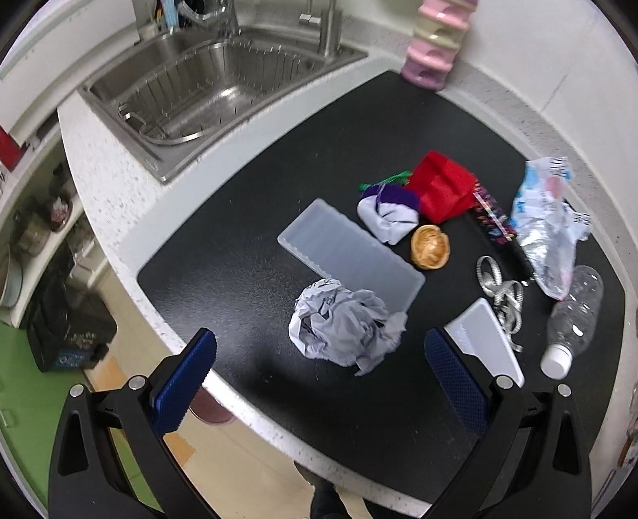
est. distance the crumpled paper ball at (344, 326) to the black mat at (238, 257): 10.4 cm
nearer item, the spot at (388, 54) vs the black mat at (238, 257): the black mat at (238, 257)
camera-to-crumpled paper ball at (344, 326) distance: 12.8 cm
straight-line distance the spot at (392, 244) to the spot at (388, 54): 40.8 cm
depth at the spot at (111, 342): 87.7 cm
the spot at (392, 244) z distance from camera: 18.6 cm
